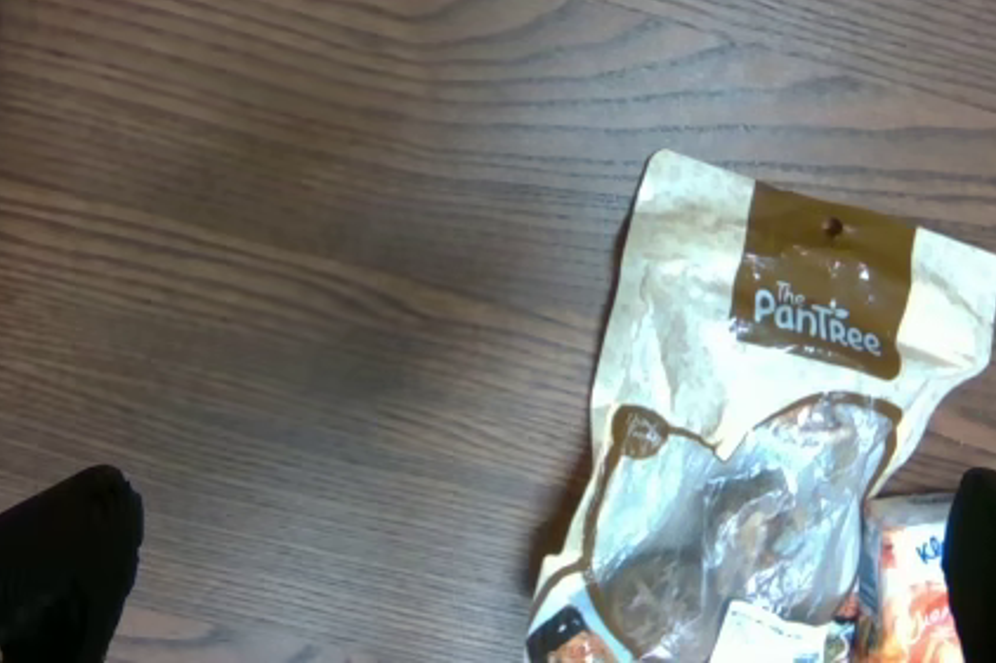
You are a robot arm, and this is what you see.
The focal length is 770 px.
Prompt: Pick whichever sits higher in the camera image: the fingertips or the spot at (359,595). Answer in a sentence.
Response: The fingertips are higher in the camera image.

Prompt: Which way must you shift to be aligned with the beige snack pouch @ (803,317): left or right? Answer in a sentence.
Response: Relative to the gripper, the beige snack pouch @ (803,317) is on the right.

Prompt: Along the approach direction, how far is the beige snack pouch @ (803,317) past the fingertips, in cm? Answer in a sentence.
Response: Only counting the approach direction, the beige snack pouch @ (803,317) is forward of the fingertip plane by 17.6 cm.

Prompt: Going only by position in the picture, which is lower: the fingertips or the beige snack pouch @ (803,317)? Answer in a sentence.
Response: The fingertips are lower in the picture.

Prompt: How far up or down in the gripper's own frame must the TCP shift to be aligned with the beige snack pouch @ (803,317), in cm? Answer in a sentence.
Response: The gripper's vertical error to the beige snack pouch @ (803,317), expressed in its own frame, is 8.0 cm down.

